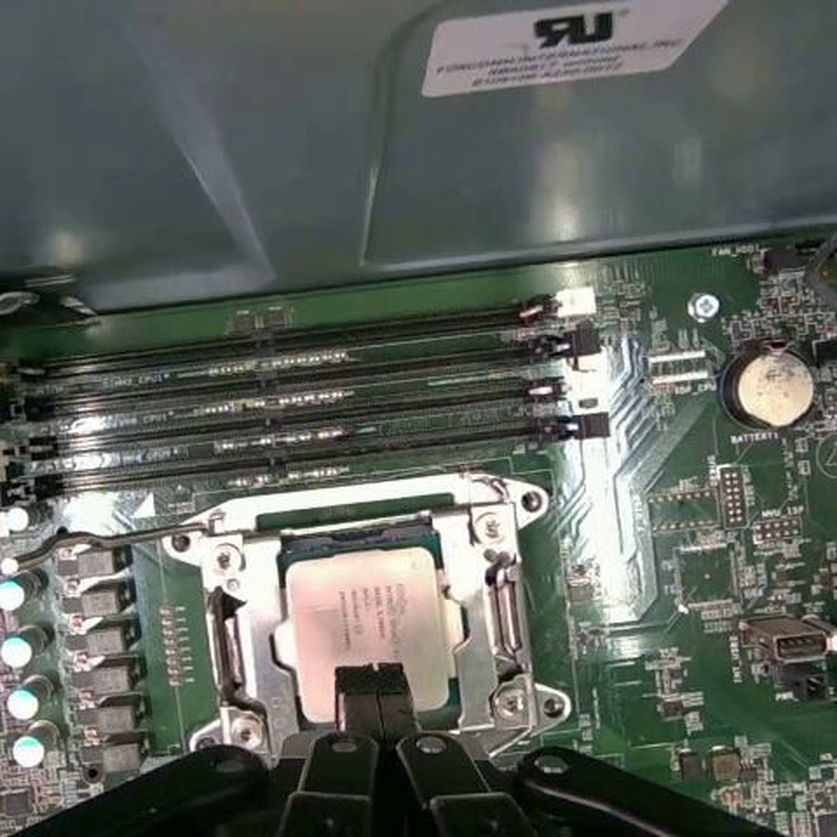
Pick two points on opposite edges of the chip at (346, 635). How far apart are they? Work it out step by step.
True span: about 4.3 cm
Edges: (276, 644), (443, 625)
Span in the image = sqrt((443 - 276)^2 + (644 - 625)^2) = 168 px
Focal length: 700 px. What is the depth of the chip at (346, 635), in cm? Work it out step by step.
Distance from the camera = focal length * true span / span in the image = 700 * 4.3 / 168 = 17.9 cm
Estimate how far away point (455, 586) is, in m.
0.178
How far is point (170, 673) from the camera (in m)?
0.186
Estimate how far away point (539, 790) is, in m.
0.102
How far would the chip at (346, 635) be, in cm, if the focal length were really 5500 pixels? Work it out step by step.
Distance from the camera = focal length * true span / span in the image = 5500 * 4.3 / 168 = 140.8 cm
